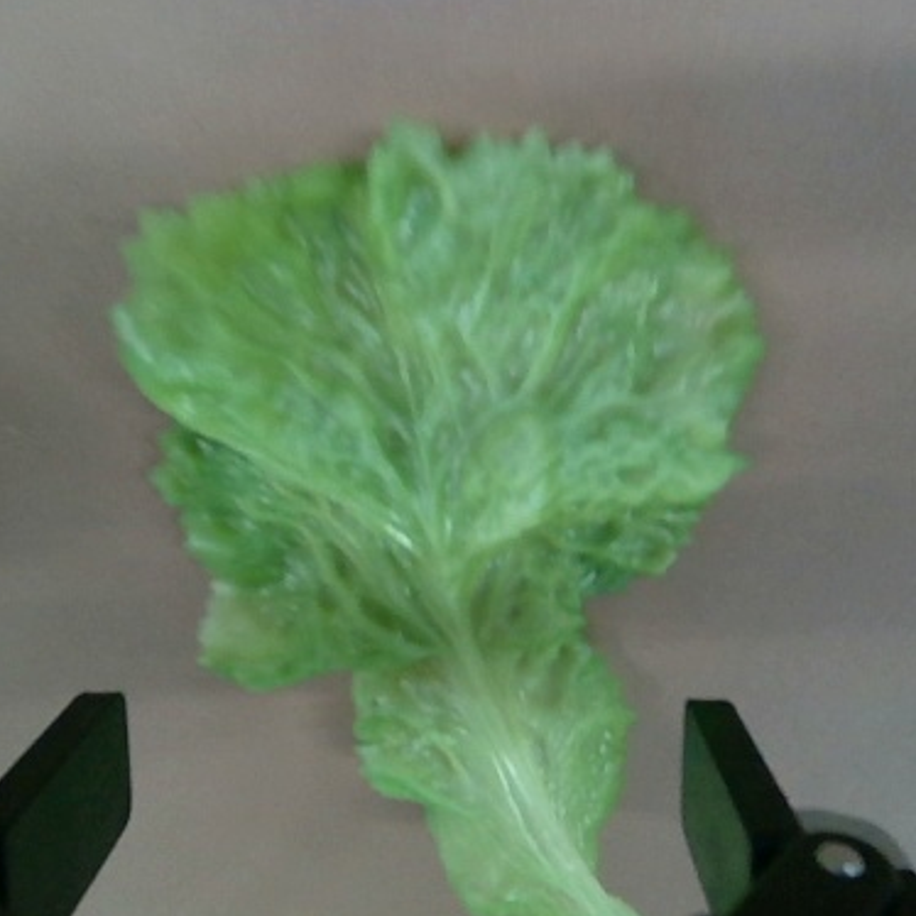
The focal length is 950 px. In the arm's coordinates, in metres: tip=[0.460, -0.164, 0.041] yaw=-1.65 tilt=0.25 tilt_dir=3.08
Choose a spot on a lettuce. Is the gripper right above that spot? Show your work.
Lettuce: at (446, 373)
Where the gripper would land: (418, 654)
Offset right in the image: about 0.007 m
Offset up in the image: about 0.056 m
Image right, in the arm's axes = (cos(yaw), sin(yaw)) = (cos(-1.65), sin(-1.65)) = (-0.079, -0.997)
Image up, in the arm's axes = (-sin(yaw), cos(yaw)) = (0.997, -0.079)
Move = offset right * image right + offset up * image up = 0.007 * (-0.079, -0.997) + 0.056 * (0.997, -0.079) = (0.055, -0.011) m
New position = tip + move = (0.460, -0.164) + (0.055, -0.011) = (0.515, -0.175) m
Distance to move = sqrt(0.055^2 + (-0.011)^2) = 0.056 m
Lined up (within 0.02 m)? 0.056 >= 0.02, so no
